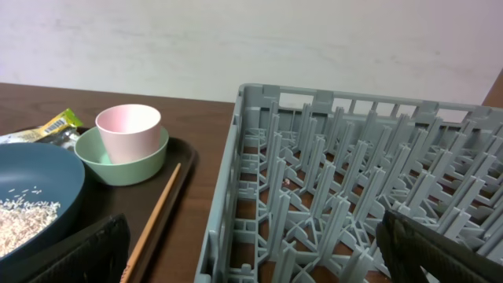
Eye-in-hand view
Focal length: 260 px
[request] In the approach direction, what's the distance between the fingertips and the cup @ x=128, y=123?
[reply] 25.4 cm
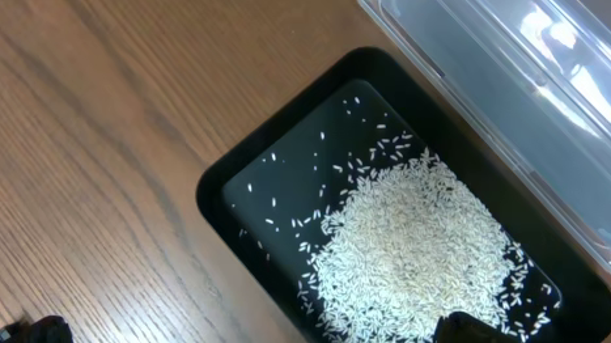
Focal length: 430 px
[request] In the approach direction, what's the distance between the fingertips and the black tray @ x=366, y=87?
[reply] 28.7 cm
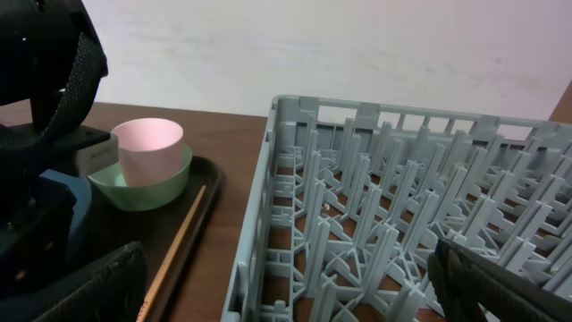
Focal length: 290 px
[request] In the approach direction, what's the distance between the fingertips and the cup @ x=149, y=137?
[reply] 25.6 cm
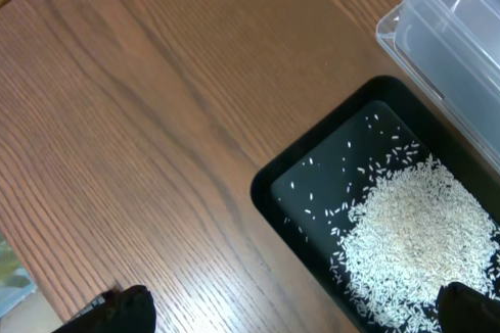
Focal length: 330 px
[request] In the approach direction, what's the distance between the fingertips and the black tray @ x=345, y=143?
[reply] 26.5 cm
